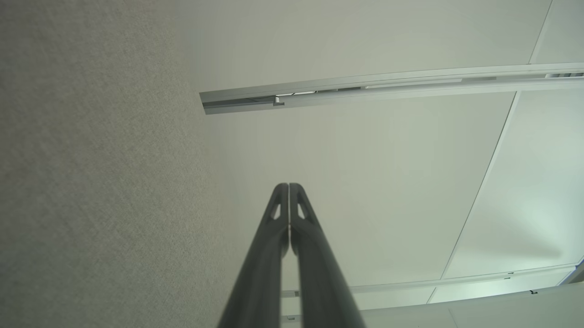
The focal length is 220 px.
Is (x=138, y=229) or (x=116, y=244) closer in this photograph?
(x=116, y=244)

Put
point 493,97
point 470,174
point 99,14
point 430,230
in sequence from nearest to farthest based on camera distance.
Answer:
point 99,14 → point 493,97 → point 470,174 → point 430,230

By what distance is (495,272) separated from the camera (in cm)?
111.3

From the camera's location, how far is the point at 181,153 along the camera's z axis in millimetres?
263

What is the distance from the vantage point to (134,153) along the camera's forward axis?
0.611 feet

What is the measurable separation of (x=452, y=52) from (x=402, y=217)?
0.619 meters

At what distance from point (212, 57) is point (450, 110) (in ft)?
2.348

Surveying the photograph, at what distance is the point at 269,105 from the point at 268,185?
300mm

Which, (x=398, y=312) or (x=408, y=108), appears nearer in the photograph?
(x=408, y=108)

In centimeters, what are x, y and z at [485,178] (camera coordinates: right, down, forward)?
(72.8, 7.9, 81.8)

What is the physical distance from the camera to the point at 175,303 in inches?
8.87

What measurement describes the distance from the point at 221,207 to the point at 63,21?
303 millimetres

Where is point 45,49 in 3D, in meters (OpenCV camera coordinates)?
(-0.138, -0.061, 0.119)

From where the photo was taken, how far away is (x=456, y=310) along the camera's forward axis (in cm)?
117.2

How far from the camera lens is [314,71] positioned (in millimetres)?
625

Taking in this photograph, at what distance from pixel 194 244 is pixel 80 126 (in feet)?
0.605

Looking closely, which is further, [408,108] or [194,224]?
[408,108]

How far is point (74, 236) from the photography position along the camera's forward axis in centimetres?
13.0

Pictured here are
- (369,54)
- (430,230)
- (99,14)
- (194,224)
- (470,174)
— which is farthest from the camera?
(430,230)

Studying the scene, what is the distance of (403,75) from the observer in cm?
62.6

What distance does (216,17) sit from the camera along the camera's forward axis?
556 mm

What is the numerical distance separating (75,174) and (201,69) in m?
0.564

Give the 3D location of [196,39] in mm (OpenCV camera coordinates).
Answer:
(-244, -308, 584)
